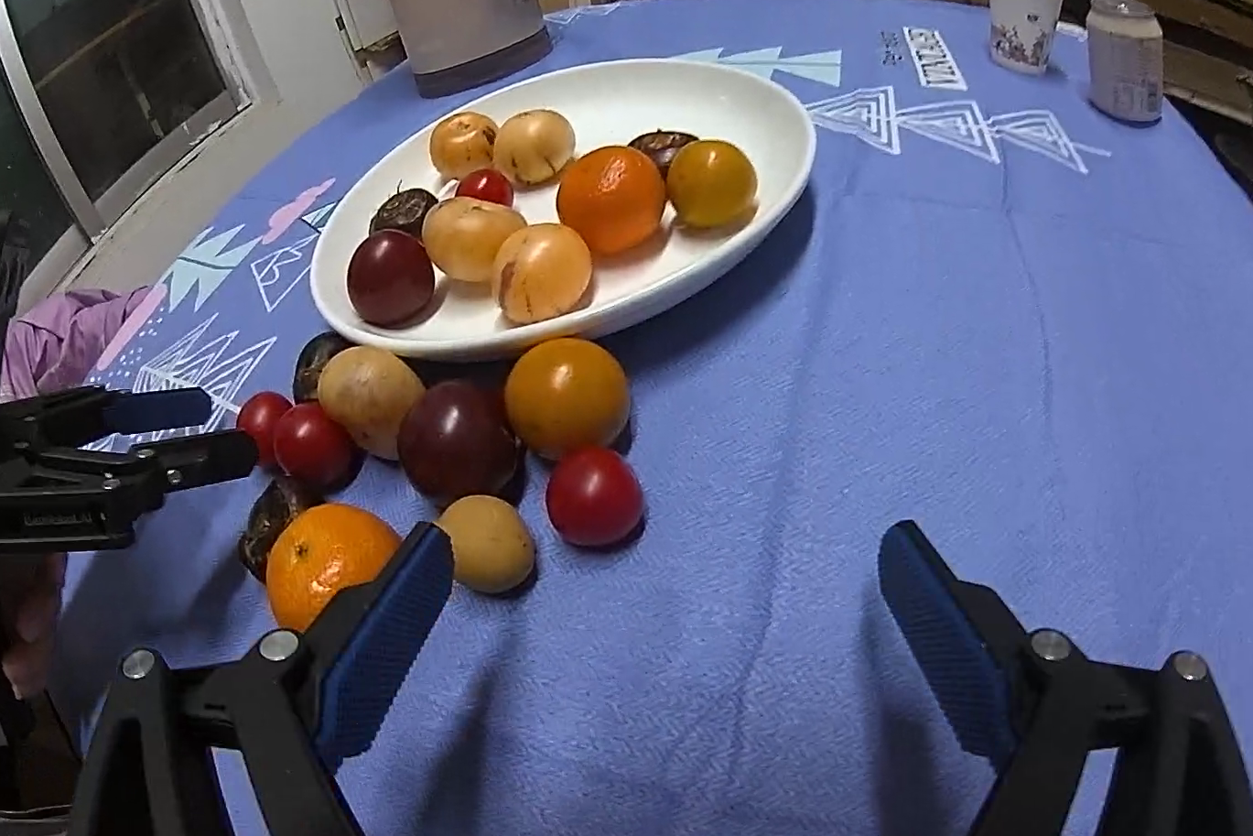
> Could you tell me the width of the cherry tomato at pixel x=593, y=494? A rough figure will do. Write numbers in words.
One inch.
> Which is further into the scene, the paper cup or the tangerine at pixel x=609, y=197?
The paper cup.
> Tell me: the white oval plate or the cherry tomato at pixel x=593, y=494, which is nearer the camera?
The cherry tomato.
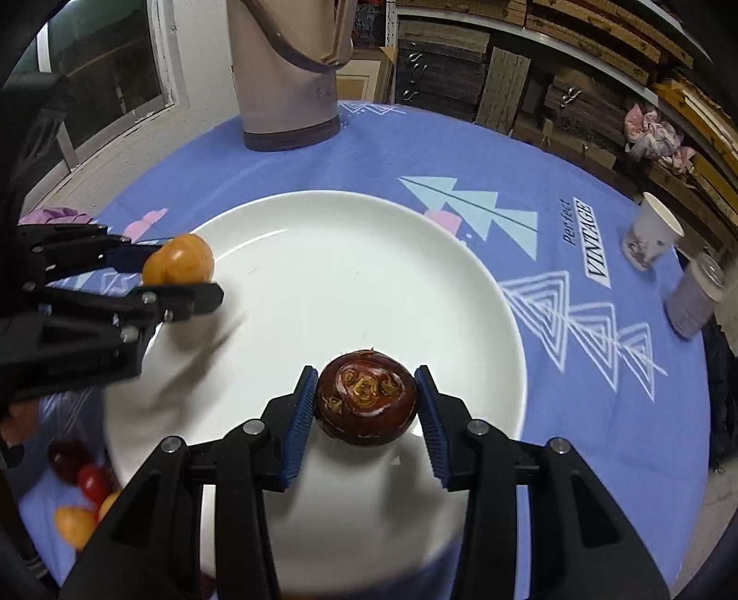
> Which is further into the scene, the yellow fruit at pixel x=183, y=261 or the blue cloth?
The blue cloth.
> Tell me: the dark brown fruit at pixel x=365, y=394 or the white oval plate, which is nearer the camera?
The dark brown fruit.
